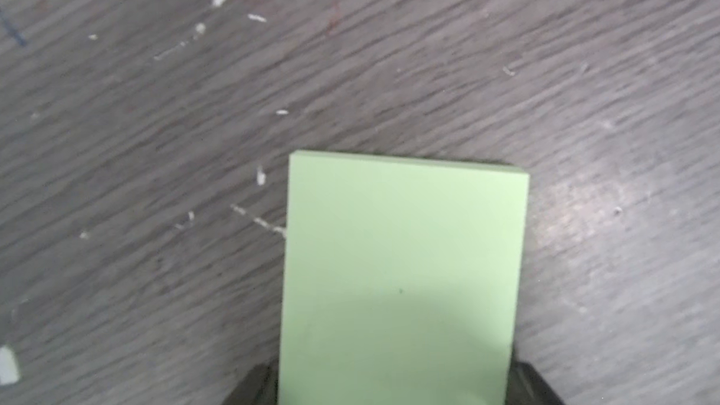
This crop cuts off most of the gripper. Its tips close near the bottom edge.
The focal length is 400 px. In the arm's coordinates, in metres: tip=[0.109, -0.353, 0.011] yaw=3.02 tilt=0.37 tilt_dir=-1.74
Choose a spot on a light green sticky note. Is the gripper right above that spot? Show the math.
Light green sticky note: at (402, 232)
Where the gripper would land: (383, 387)
Error right in the picture: about 0.003 m
Error up in the picture: about 0.038 m
Picture right, in the arm's axes = (cos(yaw), sin(yaw)) = (cos(3.02), sin(3.02)) = (-0.993, 0.121)
Picture up, in the arm's axes = (-sin(yaw), cos(yaw)) = (-0.121, -0.993)
Move = error right * picture right + error up * picture up = 0.003 * (-0.993, 0.121) + 0.038 * (-0.121, -0.993) = (-0.008, -0.037) m
New position = tip + move = (0.109, -0.353) + (-0.008, -0.037) = (0.101, -0.390) m
Distance to move = sqrt((-0.008)^2 + (-0.037)^2) = 0.038 m
Lined up (within 0.02 m)? 0.038 >= 0.02, so no
